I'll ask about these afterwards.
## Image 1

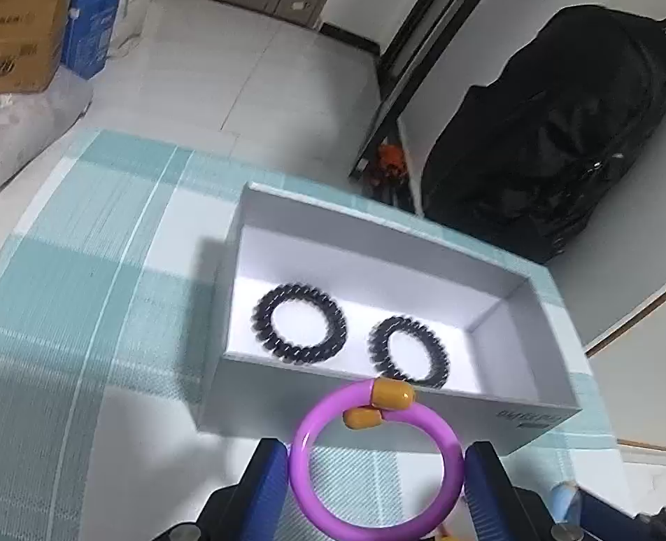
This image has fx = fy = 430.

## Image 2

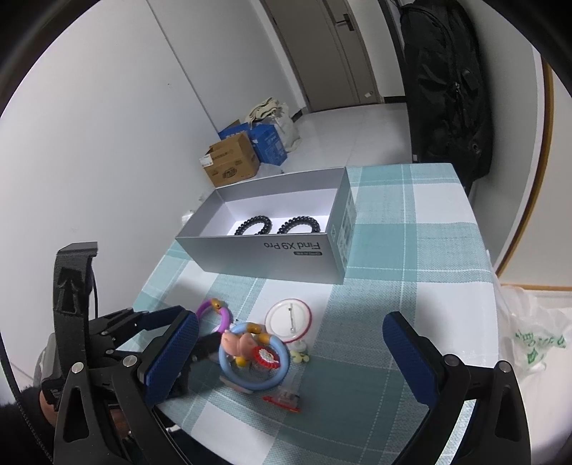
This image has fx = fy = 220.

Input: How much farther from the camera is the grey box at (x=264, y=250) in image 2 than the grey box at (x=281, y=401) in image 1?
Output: 3.2 cm
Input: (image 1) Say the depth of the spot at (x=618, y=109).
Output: 38.5 cm
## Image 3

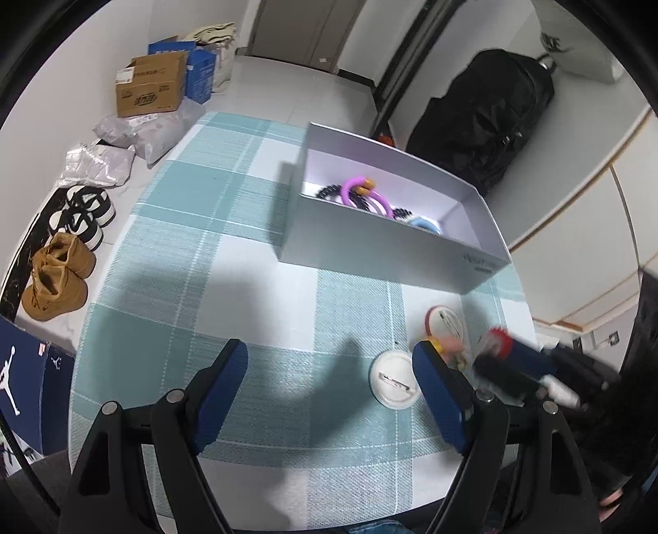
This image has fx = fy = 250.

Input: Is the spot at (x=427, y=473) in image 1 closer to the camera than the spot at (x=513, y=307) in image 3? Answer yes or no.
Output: Yes
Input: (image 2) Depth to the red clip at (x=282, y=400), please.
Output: 12.3 cm
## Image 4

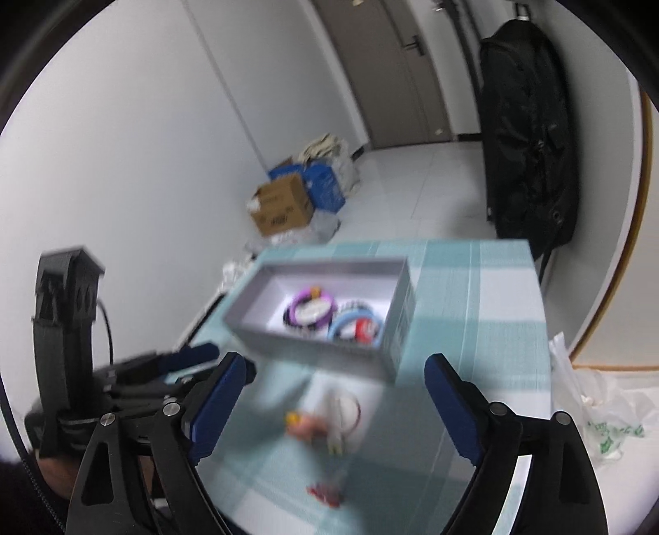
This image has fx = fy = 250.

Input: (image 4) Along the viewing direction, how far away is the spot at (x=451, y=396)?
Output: 7.9 cm
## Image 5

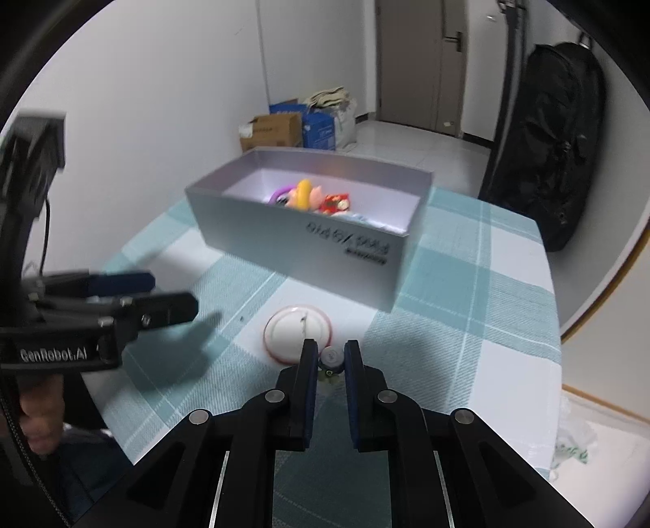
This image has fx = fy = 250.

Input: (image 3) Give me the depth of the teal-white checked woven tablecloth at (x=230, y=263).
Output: 16.1 cm
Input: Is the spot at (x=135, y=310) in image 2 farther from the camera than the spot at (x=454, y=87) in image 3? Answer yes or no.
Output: No
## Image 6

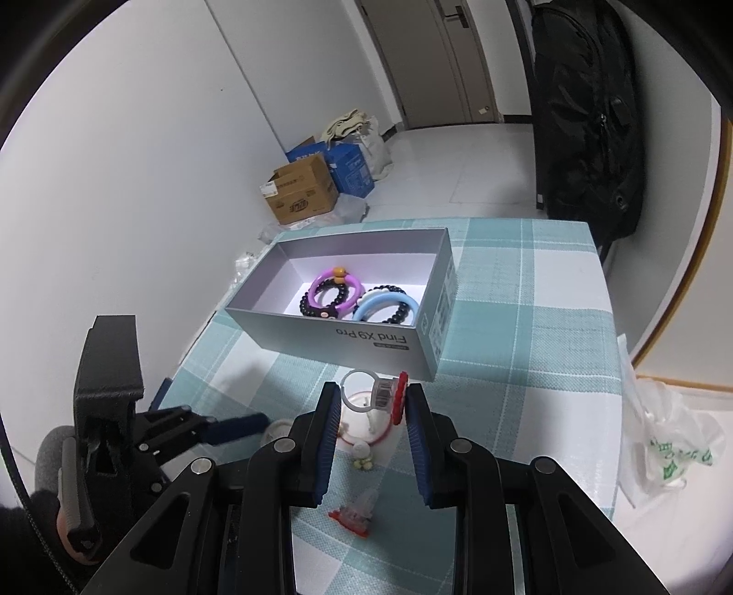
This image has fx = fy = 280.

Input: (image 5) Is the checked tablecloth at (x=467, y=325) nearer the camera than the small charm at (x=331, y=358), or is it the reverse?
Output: The small charm
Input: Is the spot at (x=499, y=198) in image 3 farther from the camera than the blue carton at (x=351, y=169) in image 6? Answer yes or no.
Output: No
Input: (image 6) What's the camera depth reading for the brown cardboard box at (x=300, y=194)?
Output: 104.8 cm
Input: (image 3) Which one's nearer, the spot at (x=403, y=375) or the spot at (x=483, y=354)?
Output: The spot at (x=483, y=354)
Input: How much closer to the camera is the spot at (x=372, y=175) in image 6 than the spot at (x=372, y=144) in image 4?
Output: 85.6 cm
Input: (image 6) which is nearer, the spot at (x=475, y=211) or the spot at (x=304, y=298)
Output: The spot at (x=304, y=298)
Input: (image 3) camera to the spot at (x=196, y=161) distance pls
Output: 19.3 cm
